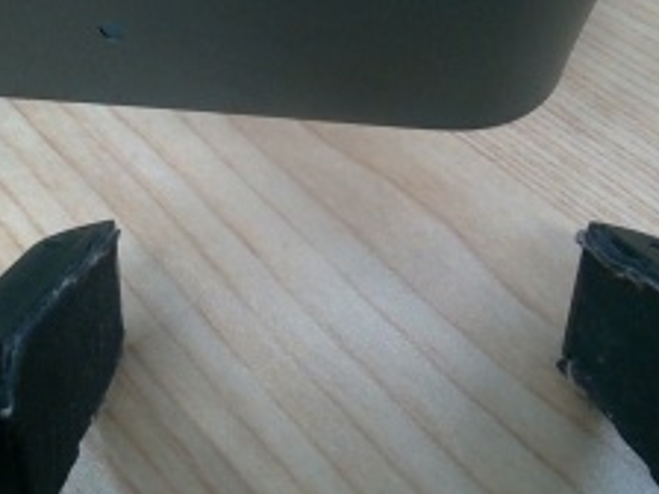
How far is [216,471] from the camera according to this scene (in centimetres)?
9.5

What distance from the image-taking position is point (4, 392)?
0.185 feet

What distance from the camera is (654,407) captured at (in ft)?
0.25

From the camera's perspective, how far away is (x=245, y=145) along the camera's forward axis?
0.12m

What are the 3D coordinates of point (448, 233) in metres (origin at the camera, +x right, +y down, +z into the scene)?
(0.021, -0.002, 0.117)

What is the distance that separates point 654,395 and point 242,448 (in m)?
0.06

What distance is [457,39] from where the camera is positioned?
0.351ft

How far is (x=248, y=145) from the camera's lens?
12.3cm

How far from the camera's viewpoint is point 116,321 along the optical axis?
89mm

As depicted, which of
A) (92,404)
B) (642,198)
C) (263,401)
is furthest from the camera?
(642,198)

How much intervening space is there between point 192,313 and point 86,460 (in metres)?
0.03

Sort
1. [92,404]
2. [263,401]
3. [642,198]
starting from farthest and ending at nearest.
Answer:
1. [642,198]
2. [263,401]
3. [92,404]

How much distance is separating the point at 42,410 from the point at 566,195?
97 millimetres

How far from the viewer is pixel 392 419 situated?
101 millimetres

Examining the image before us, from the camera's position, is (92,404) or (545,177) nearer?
(92,404)

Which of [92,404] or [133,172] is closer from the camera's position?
[92,404]

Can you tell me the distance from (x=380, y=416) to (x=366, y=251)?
0.094ft

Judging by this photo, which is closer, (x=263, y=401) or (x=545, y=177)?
(x=263, y=401)

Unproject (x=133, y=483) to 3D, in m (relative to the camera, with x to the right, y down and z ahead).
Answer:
(-0.029, 0.035, 0.093)

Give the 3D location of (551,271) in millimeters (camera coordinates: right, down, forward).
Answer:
(38, 4, 114)

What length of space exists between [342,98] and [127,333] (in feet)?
0.19

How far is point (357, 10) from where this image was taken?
10.2cm
